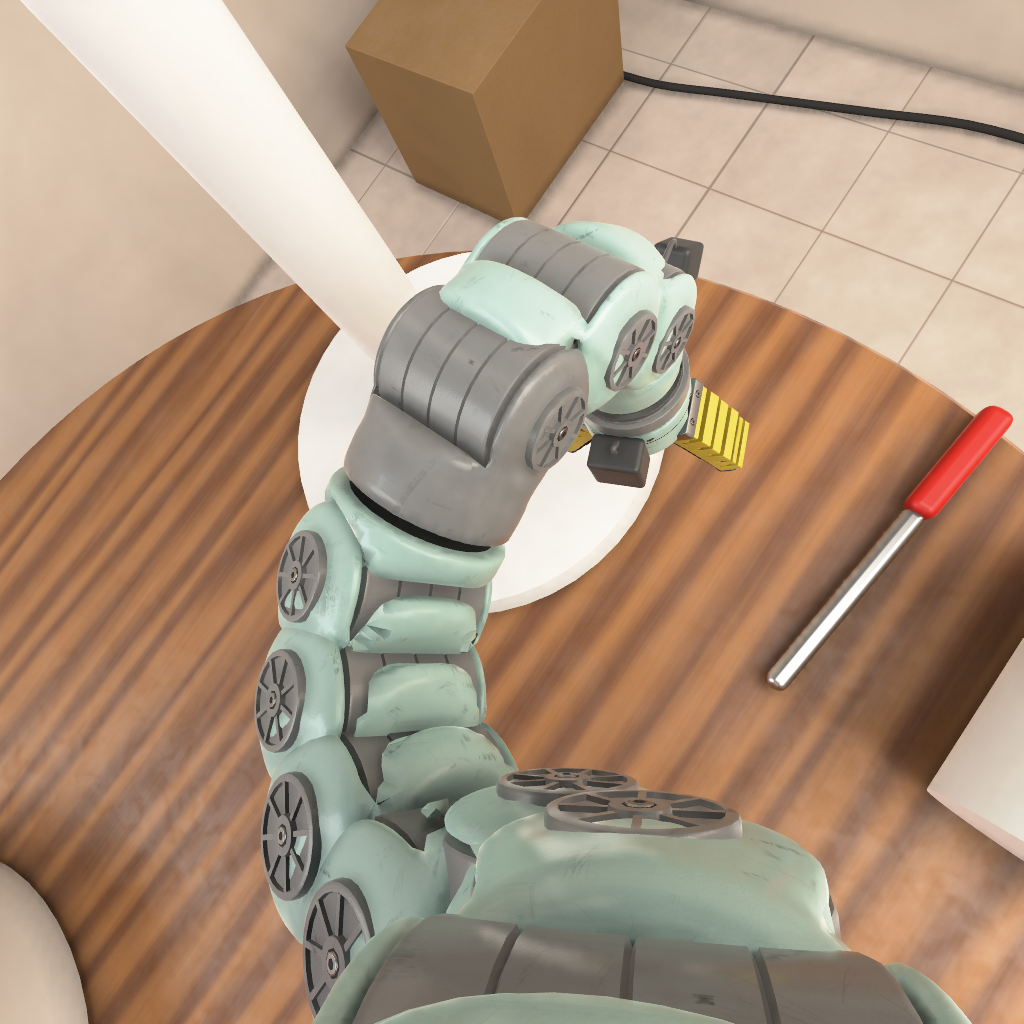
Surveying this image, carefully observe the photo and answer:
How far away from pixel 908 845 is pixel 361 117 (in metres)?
2.14

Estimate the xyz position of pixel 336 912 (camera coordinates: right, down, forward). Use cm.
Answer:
(-5.0, 11.4, 17.3)

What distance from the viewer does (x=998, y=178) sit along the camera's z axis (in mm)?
1381

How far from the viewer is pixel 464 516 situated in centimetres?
22.0

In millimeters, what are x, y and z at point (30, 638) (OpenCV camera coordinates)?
(-647, 170, 819)

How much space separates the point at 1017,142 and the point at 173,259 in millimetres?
2067

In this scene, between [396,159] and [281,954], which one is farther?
[396,159]

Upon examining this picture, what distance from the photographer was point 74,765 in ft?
2.48

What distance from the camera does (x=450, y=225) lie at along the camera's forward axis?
5.636ft

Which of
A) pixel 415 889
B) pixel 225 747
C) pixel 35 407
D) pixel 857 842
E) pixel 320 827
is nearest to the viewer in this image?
pixel 415 889

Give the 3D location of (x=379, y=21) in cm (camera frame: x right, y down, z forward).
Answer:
(-30.0, -111.0, 137.9)

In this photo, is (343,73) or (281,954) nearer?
(281,954)

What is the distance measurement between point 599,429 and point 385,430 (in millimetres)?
173

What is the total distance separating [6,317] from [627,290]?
1698mm

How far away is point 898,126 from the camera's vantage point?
4.813 feet

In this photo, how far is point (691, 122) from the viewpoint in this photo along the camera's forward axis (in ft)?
5.28

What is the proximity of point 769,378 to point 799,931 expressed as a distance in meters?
0.65

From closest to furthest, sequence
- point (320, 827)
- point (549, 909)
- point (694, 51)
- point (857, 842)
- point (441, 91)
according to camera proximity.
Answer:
point (549, 909), point (320, 827), point (857, 842), point (441, 91), point (694, 51)

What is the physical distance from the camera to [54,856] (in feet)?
2.41

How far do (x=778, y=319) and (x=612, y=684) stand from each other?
43.7 cm

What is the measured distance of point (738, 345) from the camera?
0.68 m

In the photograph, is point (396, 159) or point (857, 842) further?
point (396, 159)

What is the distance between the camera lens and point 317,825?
0.19m
